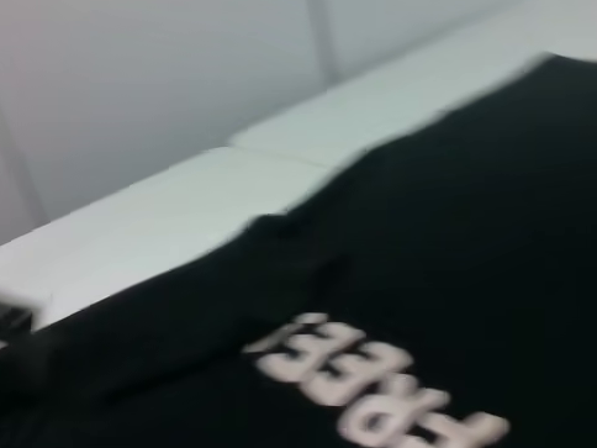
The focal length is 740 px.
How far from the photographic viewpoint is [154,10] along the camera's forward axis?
87.4 cm

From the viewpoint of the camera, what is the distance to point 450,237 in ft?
1.71

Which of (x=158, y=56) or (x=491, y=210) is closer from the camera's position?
(x=491, y=210)

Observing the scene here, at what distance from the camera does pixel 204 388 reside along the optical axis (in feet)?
1.46

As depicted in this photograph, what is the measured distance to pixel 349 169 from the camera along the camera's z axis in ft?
2.24

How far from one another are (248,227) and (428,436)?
303 millimetres

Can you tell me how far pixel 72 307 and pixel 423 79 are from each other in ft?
1.62

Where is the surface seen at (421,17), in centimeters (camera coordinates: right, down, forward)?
(17.2, -28.9, 103.9)

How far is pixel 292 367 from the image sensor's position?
1.438 ft

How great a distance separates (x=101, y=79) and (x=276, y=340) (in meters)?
0.52

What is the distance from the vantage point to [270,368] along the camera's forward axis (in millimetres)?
444

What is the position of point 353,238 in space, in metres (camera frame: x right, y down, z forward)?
(0.041, 0.011, 0.558)

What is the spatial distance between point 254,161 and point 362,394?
0.42 metres

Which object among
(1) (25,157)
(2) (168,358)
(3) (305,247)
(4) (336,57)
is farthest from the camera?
(4) (336,57)

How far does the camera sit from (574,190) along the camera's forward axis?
0.53 m

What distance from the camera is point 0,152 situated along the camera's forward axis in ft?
2.83

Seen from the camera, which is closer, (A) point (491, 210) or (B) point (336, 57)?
(A) point (491, 210)
